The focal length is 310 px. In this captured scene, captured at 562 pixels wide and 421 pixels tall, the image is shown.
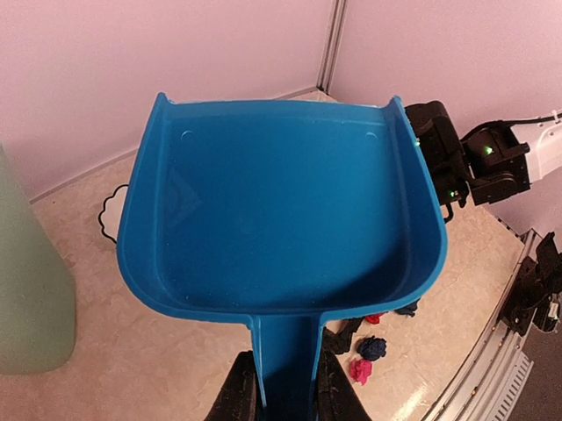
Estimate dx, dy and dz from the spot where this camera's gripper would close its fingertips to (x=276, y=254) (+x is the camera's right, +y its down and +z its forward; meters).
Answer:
(-0.003, -0.034, 0.020)

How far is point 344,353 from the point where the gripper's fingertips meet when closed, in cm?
33.8

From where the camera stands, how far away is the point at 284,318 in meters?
0.080

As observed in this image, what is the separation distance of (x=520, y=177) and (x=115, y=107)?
2.221 feet

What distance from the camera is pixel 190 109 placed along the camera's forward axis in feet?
0.468

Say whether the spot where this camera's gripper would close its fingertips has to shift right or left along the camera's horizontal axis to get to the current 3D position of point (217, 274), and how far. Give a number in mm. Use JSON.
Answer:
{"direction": "left", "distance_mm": 25}

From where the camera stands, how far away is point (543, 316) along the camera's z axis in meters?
0.437

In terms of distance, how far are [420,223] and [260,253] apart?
63 millimetres

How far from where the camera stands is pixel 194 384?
341 millimetres

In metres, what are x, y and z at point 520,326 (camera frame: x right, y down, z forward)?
(0.426, 0.207, 0.411)

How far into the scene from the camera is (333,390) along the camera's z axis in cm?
6.7

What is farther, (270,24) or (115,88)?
(270,24)

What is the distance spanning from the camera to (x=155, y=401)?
0.317 m

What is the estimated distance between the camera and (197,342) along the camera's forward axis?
37.8 centimetres

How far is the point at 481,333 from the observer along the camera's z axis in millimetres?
417

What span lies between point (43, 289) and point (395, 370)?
1.535 ft

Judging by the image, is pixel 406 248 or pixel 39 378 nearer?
pixel 406 248

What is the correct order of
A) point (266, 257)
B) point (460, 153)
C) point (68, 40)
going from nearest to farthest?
point (266, 257) → point (460, 153) → point (68, 40)

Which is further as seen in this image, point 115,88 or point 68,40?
point 115,88

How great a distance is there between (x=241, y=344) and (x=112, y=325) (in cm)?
18.5

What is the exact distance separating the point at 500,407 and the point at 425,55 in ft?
2.455

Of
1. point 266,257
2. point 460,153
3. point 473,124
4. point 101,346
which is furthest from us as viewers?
point 473,124

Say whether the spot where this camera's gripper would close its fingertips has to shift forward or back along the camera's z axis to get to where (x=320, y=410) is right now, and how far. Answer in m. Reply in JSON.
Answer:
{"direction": "back", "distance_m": 0.032}

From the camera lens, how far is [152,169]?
12.1 cm

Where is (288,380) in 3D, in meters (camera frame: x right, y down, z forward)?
(0.002, 0.045, 0.075)

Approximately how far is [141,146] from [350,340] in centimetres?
38.0

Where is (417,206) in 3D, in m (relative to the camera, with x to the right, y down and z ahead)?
(0.054, -0.002, 0.116)
